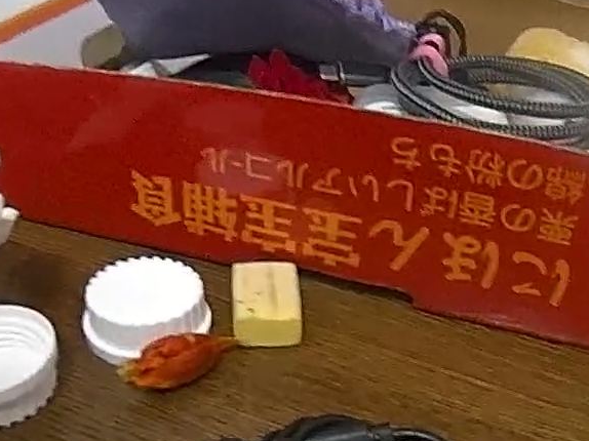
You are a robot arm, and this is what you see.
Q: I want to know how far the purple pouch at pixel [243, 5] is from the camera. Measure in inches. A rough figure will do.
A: The purple pouch at pixel [243, 5] sits 13 inches from the camera.
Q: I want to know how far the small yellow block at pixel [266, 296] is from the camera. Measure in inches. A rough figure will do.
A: The small yellow block at pixel [266, 296] sits 10 inches from the camera.
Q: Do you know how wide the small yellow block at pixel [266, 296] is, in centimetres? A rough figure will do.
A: From the image, the width of the small yellow block at pixel [266, 296] is estimated at 2 centimetres.
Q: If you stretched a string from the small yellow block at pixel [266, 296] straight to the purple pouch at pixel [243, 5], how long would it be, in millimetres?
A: The estimated distance from the purple pouch at pixel [243, 5] to the small yellow block at pixel [266, 296] is 144 millimetres.
